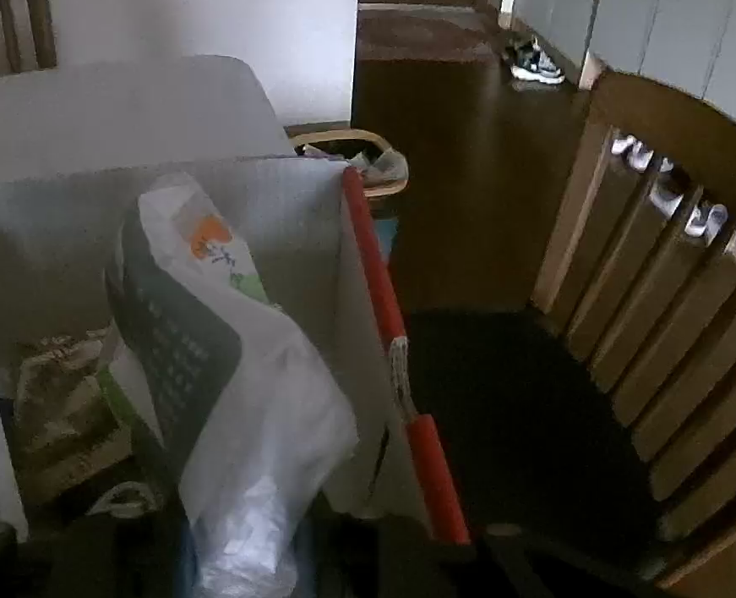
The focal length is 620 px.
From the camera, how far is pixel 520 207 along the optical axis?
1.694 m

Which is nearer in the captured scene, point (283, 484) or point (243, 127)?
point (283, 484)

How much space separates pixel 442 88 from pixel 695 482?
1.807m

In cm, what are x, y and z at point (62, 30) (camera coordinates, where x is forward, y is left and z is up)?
(100.6, 54.4, 51.7)

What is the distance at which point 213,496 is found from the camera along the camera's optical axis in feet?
0.324

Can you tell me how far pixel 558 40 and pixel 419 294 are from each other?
1517mm

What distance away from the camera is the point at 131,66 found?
0.510 meters

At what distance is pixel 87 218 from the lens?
0.227 metres

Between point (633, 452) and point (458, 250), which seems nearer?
point (633, 452)

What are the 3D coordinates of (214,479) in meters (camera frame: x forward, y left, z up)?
(0.099, 0.025, -0.030)

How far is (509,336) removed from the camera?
74.6 centimetres

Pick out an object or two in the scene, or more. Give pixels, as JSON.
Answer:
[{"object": "wooden chair", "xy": [727, 320]}, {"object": "wicker basket", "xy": [356, 150]}]

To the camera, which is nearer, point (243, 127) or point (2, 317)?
point (2, 317)

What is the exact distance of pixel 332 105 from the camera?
4.271ft

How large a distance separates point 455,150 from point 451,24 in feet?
3.368

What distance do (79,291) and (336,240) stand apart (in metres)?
0.110

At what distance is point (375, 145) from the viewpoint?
1.246 meters

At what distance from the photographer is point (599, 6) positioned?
1.992 m
